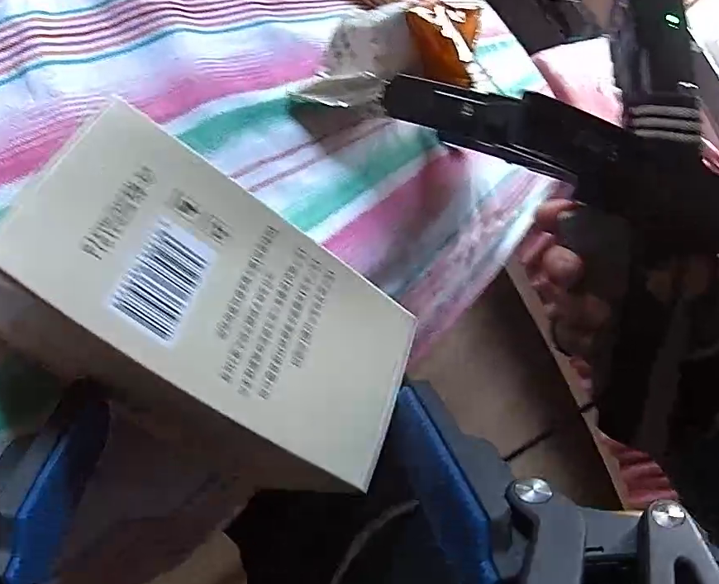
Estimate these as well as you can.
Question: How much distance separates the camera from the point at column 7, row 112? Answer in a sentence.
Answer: The point at column 7, row 112 is at a depth of 125 mm.

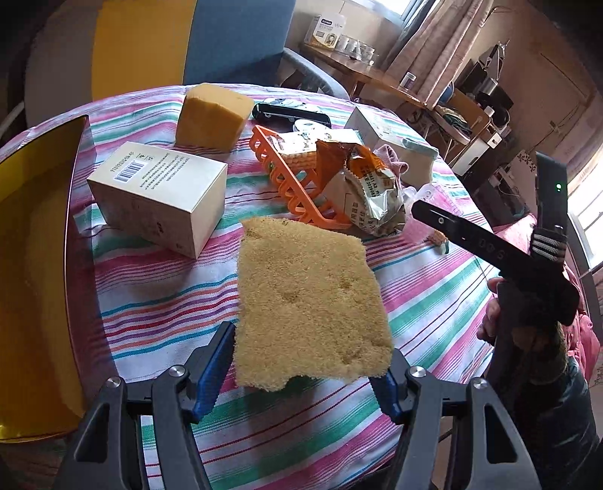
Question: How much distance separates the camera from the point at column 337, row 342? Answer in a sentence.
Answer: The point at column 337, row 342 is at a depth of 73 mm.

